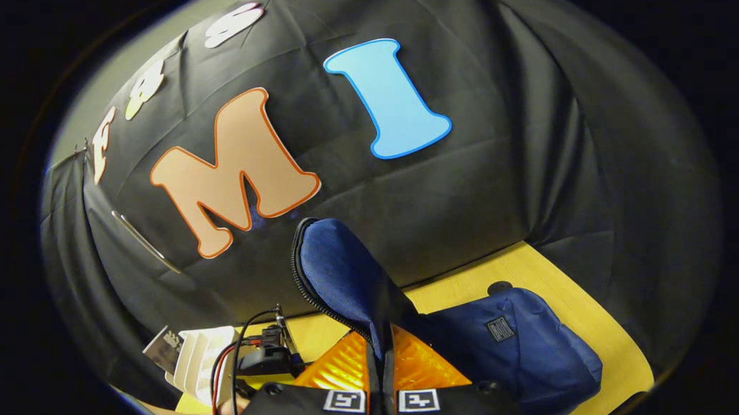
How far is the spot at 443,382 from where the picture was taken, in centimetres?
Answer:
6.6
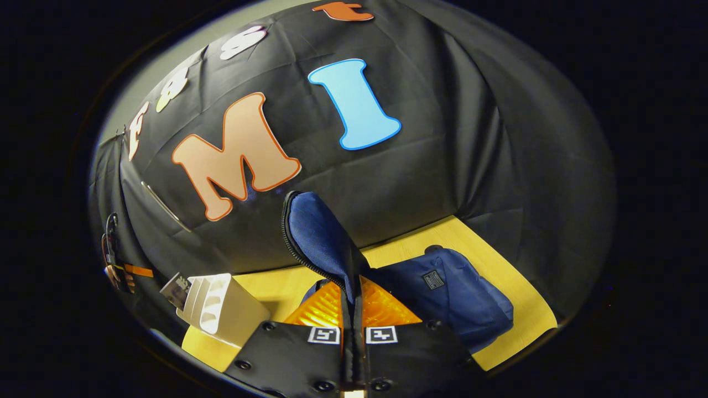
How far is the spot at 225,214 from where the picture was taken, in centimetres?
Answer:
45.2
